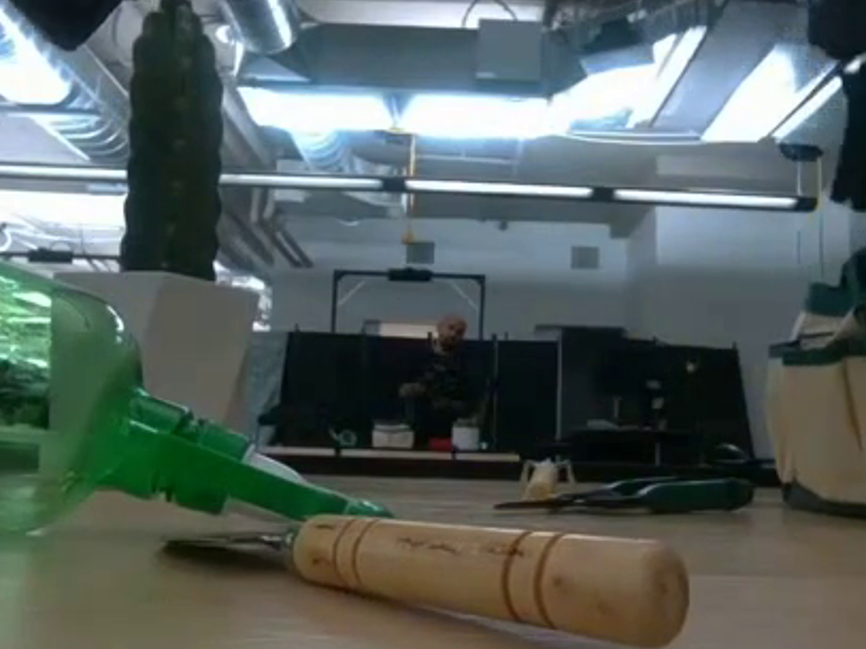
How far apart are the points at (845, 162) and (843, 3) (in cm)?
9.7
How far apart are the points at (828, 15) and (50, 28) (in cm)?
41.8
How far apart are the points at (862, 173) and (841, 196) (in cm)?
1.8
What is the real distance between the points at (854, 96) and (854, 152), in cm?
3.2
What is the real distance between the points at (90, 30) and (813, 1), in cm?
43.2
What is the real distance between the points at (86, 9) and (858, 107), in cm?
45.1
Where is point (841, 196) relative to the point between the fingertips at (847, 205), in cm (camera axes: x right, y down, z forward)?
-1.2, -0.2, -1.5
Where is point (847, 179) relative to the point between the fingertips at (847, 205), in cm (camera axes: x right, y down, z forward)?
-1.1, -1.1, -2.1
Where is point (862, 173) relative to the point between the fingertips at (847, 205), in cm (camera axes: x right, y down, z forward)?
-0.7, -1.2, -2.9
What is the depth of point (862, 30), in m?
0.360
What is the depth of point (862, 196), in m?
0.459
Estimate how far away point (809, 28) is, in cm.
38.2
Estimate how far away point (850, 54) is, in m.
0.475
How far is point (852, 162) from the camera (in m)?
0.428
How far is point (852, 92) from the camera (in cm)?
41.9
